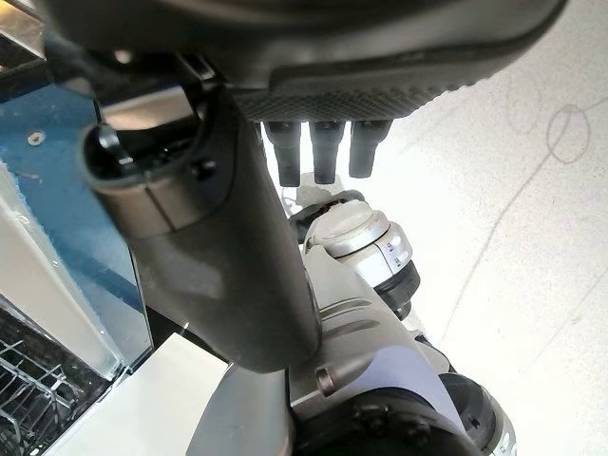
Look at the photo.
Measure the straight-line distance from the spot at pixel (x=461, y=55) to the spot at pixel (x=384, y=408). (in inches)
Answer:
I get 3.9 inches.
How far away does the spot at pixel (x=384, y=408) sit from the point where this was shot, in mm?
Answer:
About 97 millimeters from the camera.
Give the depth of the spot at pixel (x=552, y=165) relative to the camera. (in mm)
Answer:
Looks like 693 millimeters.
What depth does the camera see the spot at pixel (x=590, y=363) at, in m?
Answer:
It's roughly 0.761 meters from the lens.
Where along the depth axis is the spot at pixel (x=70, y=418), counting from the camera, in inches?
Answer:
Somewhere near 18.8 inches.
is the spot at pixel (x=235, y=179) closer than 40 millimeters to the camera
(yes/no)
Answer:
No
